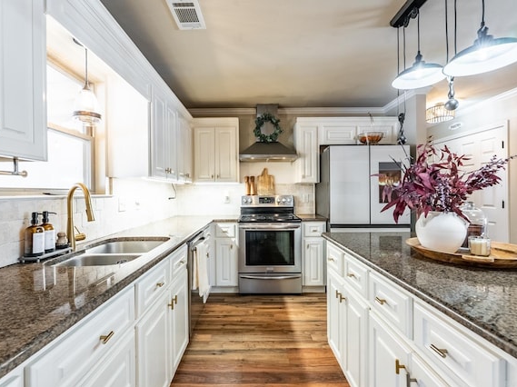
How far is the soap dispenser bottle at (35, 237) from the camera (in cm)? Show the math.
Edges: (34, 211), (34, 256)
True span ≈ 21.9 cm
Span in the image = 256 - 211 = 45 px
Focal length ≈ 270 px
Depth = focal length × true span / span in the image = 270 × 21.9 / 45 = 131.4 cm
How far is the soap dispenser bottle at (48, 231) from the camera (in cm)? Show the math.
Edges: (47, 211), (49, 252)
True span ≈ 21.3 cm
Span in the image = √((49 - 47)² + (252 - 211)²) = 41 px
Depth = focal length × true span / span in the image = 270 × 21.3 / 41 = 140.3 cm
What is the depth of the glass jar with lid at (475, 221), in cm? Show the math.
Edges: (467, 201), (468, 247)
True span ≈ 22.9 cm
Span in the image = √((468 - 467)² + (247 - 201)²) = 46 px
Depth = focal length × true span / span in the image = 270 × 22.9 / 46 = 134.4 cm
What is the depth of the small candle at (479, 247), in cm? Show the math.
Edges: (468, 246), (490, 246)
True span ≈ 9.4 cm
Span in the image = 490 - 468 = 22 px
Depth = focal length × true span / span in the image = 270 × 9.4 / 22 = 115.4 cm
